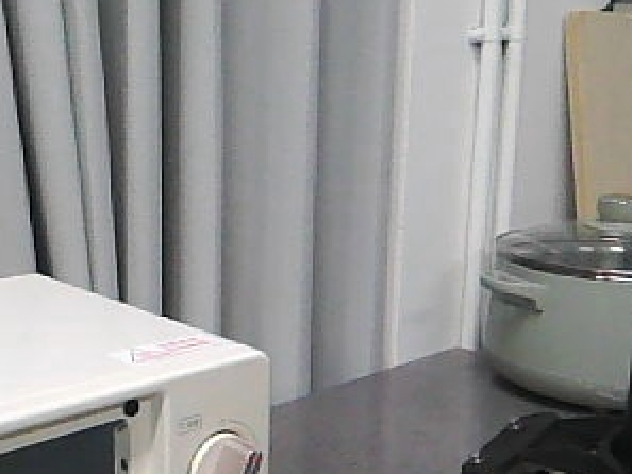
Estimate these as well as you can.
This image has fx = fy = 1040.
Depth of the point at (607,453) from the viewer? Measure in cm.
46.7 cm
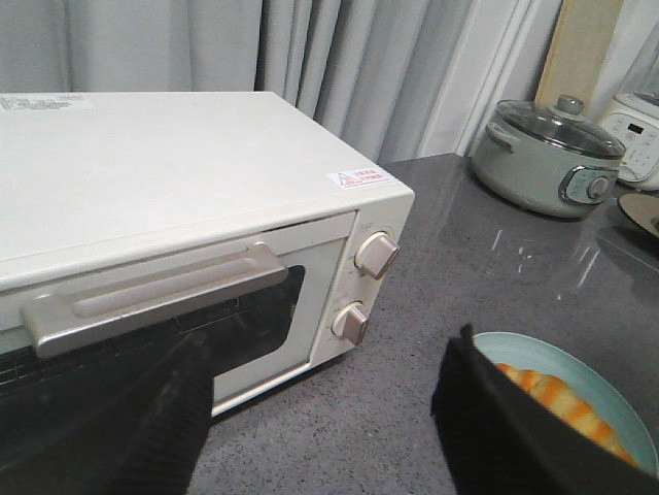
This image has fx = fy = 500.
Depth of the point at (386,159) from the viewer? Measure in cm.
101.0 cm
